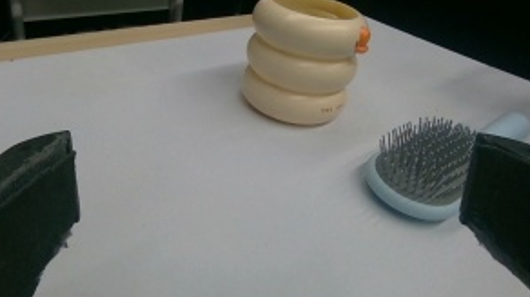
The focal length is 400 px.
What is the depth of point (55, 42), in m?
0.48
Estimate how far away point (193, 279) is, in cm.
21.0
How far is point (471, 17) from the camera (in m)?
0.95
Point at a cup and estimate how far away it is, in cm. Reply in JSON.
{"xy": [304, 58], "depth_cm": 32.4}
